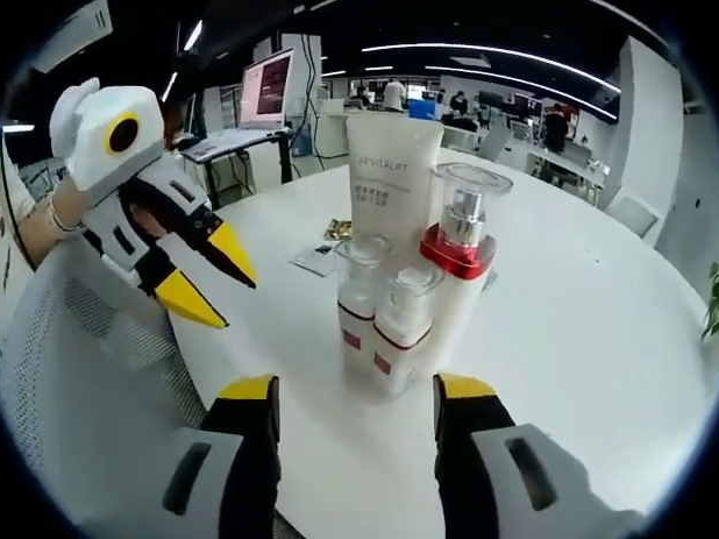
Q: Is the spot at (247,302) or is the spot at (369,208) the farther one from the camera?
[1] the spot at (369,208)
[2] the spot at (247,302)
A: 2
Q: What's the distance between the spot at (369,208) and the spot at (293,278)?
[1] 27.9cm
[2] 18.1cm
[3] 43.0cm
A: 2
Q: Could you check if the spot at (313,206) is closer to the camera than 90cm?
[1] Yes
[2] No
A: 1
Q: What distance is there between the spot at (566,283) and the spot at (247,302)?
[1] 22.8cm
[2] 45.3cm
A: 2
Q: Which one is farther, camera-wise: the spot at (339,132) or the spot at (566,283)?
[1] the spot at (566,283)
[2] the spot at (339,132)
A: 2
Q: Now find how far the spot at (554,321) is from the spot at (339,132).
[1] 252.0cm
[2] 378.9cm
A: 2
Q: distance camera the spot at (554,321)
[1] 16.2cm
[2] 23.0cm
[3] 11.4cm
[4] 32.7cm
A: 2
